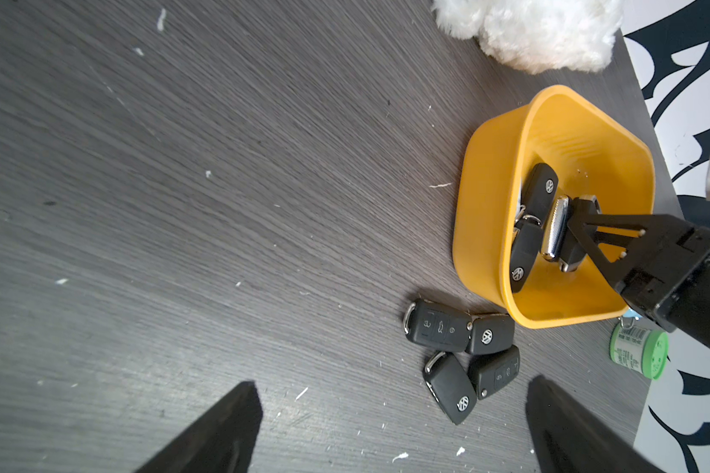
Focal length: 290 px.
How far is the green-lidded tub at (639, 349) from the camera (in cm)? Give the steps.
Actual span ≈ 5.9 cm
Edges: (635, 370), (642, 328)
Span in pixels = √((642 - 635)² + (370 - 328)²) = 43 px
Depth = focal length × actual span / span in pixels = 290 × 5.9 / 43 = 39.8 cm
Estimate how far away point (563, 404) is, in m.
0.08
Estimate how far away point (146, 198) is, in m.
0.14
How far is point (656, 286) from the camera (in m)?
0.20
